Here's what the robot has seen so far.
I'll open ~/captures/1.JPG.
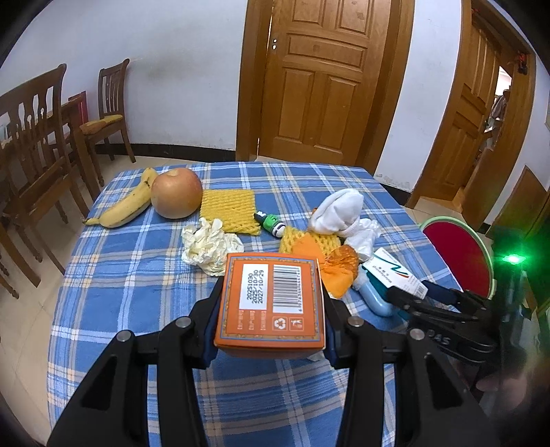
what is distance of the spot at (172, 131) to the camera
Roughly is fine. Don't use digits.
One hundred forty centimetres
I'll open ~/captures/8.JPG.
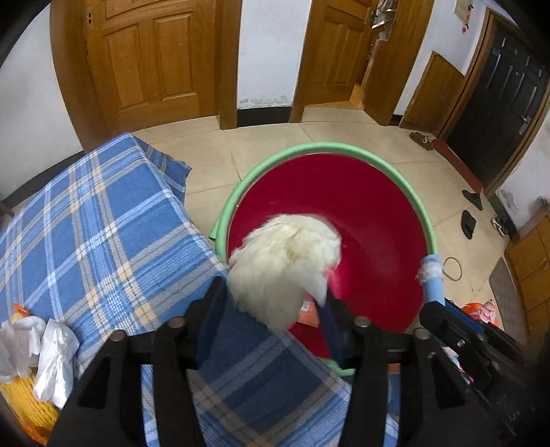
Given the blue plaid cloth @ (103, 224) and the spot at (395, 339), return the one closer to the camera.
The spot at (395, 339)
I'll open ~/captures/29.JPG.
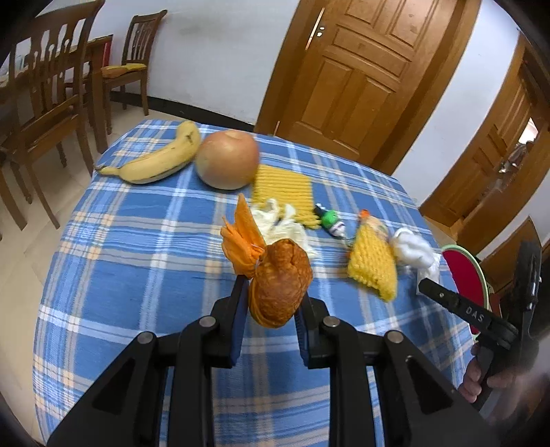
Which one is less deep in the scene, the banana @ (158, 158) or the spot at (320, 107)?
The banana @ (158, 158)
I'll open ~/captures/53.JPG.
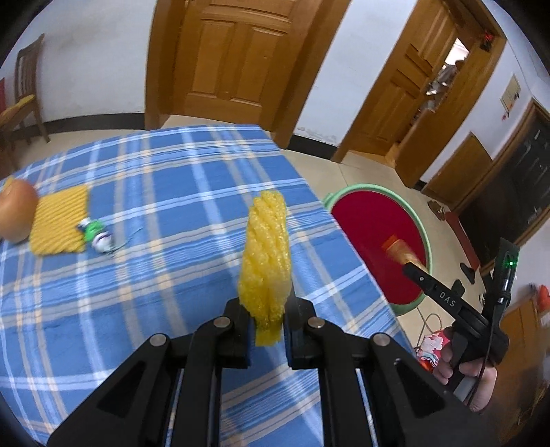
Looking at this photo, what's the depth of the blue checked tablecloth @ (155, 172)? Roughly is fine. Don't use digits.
Twenty-three centimetres
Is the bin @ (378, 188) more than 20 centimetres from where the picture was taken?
Yes
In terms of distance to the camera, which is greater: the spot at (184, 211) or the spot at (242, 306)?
The spot at (184, 211)
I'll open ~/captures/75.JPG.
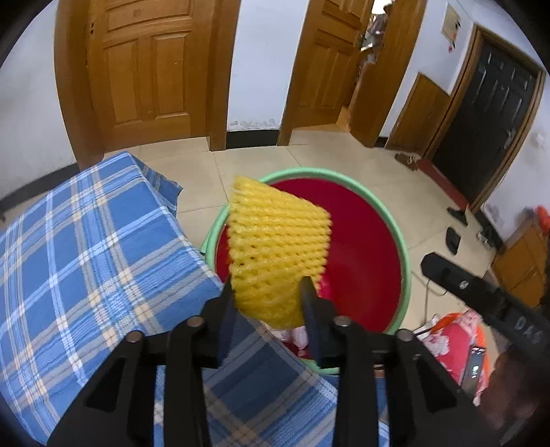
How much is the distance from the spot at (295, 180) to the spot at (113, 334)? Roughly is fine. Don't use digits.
Twenty-seven centimetres
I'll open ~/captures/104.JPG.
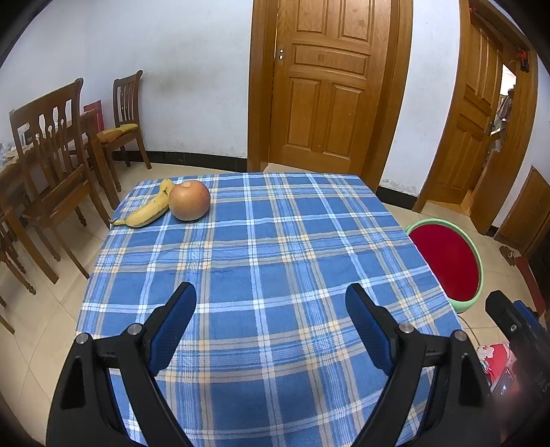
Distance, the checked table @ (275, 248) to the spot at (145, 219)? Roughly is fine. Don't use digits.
Twenty-three centimetres
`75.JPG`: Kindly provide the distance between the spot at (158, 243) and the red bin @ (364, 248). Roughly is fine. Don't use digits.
Twenty-eight centimetres
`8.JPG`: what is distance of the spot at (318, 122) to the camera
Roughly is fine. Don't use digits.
One hundred thirty-four centimetres
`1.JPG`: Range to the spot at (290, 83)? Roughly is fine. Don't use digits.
One hundred twenty-three centimetres
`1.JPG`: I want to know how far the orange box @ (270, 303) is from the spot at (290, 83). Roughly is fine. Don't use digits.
One hundred fifty-six centimetres
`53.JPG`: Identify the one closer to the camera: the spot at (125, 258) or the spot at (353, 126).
The spot at (125, 258)
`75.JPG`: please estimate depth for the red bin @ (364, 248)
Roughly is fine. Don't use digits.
Thirty centimetres
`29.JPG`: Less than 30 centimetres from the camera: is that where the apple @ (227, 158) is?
Yes
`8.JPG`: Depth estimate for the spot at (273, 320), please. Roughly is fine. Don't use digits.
Eleven centimetres
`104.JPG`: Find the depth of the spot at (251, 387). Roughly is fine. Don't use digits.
Seventeen centimetres
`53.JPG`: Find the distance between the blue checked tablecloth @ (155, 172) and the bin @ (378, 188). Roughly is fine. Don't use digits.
Thirty-eight centimetres
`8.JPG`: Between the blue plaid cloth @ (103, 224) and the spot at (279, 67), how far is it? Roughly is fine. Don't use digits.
One hundred nineteen centimetres
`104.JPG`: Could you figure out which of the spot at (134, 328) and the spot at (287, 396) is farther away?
The spot at (287, 396)
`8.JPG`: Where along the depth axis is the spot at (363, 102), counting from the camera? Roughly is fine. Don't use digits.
One hundred sixty-seven centimetres
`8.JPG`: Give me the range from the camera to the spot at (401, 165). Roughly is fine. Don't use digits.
One hundred twenty centimetres
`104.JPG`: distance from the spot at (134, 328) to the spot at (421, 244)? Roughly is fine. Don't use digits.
Sixty centimetres
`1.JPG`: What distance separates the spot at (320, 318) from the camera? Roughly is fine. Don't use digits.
Eight centimetres
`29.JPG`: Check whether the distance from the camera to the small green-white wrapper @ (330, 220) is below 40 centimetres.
Yes
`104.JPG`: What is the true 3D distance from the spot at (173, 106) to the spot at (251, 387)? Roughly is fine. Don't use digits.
One hundred eighty centimetres
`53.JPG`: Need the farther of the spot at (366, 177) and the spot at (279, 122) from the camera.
The spot at (366, 177)
